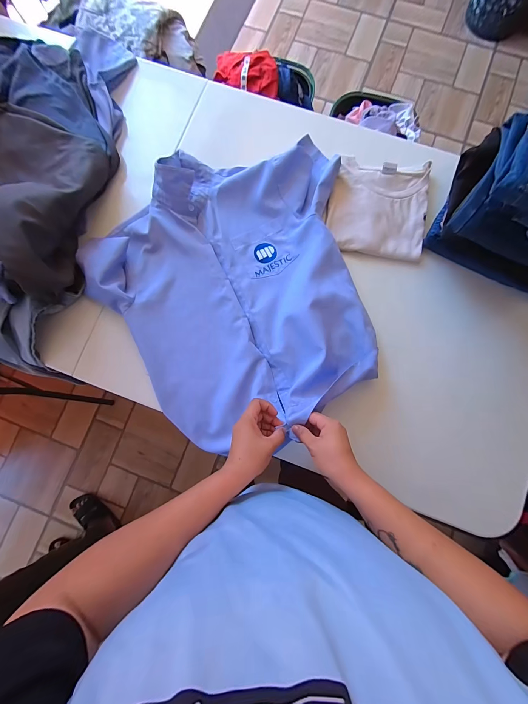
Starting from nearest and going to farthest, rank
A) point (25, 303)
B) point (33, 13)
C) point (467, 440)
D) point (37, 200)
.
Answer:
point (37, 200) < point (25, 303) < point (467, 440) < point (33, 13)

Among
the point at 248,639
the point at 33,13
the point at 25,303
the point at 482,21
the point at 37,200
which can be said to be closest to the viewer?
the point at 248,639

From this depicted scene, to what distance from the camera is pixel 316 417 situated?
43.5 centimetres

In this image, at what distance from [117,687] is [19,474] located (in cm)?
151.9

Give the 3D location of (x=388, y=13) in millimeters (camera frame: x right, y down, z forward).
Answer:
(693, -1895, 1543)

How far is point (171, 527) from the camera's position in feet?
1.046

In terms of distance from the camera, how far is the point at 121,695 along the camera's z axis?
0.147 m

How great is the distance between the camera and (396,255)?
576mm

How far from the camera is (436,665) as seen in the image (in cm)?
16.6

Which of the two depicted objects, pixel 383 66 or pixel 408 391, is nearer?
pixel 408 391

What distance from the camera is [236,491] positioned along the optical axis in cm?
37.0

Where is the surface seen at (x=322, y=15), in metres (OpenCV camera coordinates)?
(0.325, -1.875, 1.539)

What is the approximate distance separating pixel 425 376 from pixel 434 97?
168.3cm

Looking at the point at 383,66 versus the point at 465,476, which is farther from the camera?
the point at 383,66

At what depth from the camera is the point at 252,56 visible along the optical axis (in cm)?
85.8

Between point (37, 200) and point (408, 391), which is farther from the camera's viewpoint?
point (408, 391)

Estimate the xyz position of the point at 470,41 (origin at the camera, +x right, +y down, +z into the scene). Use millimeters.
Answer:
(1116, -1681, 1495)

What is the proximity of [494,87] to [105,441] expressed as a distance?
8.765ft

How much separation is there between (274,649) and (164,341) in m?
0.484

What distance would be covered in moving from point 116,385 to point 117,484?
907 mm

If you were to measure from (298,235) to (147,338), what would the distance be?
1.231 ft

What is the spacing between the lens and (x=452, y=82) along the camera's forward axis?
146.6 centimetres

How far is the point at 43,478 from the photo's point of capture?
1.239m
